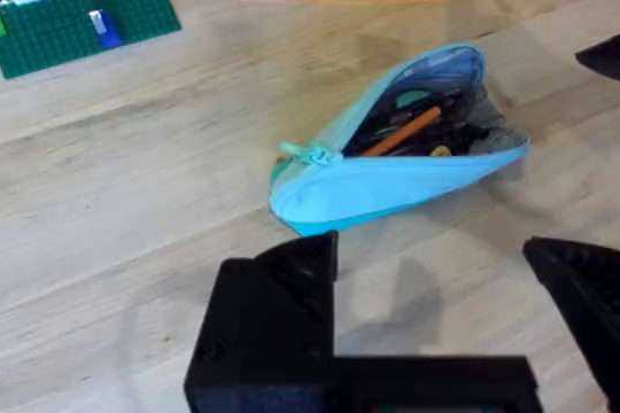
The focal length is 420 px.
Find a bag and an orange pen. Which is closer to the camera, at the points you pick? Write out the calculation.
Bag: at (334, 191), depth ≈ 34.0 cm
Orange pen: at (431, 115), depth ≈ 38.5 cm
Compare the depths: 34.0 < 38.5
Closer to the camera: bag
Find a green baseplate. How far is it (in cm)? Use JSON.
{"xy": [51, 38], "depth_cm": 38.2}
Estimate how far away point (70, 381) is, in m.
0.337
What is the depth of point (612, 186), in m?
0.463
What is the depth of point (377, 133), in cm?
38.3
